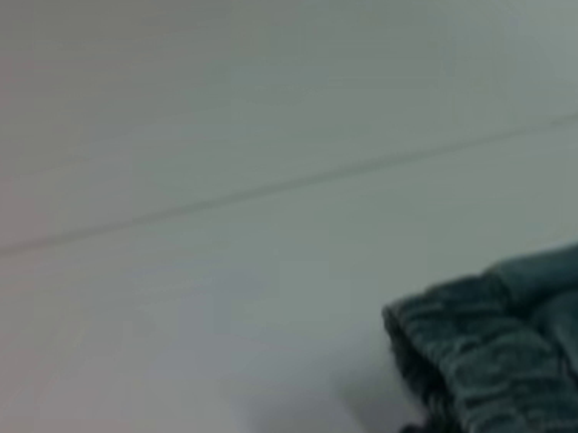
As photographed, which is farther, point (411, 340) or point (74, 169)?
point (74, 169)

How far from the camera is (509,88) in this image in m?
0.559

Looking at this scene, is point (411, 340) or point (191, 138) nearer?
point (411, 340)

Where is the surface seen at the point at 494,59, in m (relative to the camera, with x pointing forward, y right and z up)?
(0.604, 0.133, 0.102)

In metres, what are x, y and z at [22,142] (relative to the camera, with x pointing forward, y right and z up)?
(0.508, -0.143, 0.040)

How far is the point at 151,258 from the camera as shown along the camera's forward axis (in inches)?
15.85

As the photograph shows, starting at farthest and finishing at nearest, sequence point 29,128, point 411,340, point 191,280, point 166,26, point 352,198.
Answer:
point 166,26, point 29,128, point 352,198, point 191,280, point 411,340

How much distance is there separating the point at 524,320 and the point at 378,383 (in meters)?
0.058

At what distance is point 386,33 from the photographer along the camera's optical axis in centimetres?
65.0

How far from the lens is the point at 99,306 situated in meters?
0.373

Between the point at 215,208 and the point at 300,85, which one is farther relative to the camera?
the point at 300,85

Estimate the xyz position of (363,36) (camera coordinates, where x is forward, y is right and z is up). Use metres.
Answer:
(0.648, 0.052, 0.126)

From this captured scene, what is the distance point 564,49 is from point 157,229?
1.083 ft

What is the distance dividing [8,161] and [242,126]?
0.405 ft

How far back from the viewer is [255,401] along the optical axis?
321mm

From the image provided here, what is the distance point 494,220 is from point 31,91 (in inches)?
11.74

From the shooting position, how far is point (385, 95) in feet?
1.814

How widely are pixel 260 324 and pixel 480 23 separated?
0.383m

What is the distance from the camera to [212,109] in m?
0.540

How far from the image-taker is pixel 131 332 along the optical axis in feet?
1.172

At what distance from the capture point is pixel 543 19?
670 mm

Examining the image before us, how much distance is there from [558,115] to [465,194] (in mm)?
112

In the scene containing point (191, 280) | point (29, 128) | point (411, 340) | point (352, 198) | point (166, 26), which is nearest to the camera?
point (411, 340)
